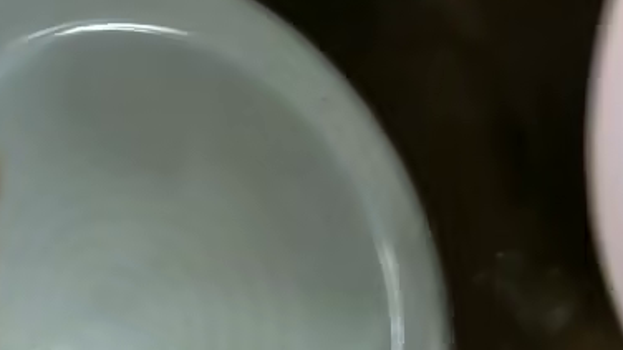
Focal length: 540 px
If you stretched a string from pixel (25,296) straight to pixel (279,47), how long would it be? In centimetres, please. Straight line: 11.4cm.
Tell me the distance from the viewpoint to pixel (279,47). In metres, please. I'd say 0.141m.
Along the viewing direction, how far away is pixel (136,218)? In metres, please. 0.158m or so.
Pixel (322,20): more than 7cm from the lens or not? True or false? True.
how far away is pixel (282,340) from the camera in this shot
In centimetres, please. I'd say 14.6cm.
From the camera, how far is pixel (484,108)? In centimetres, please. It's roughly 13.0cm from the lens.
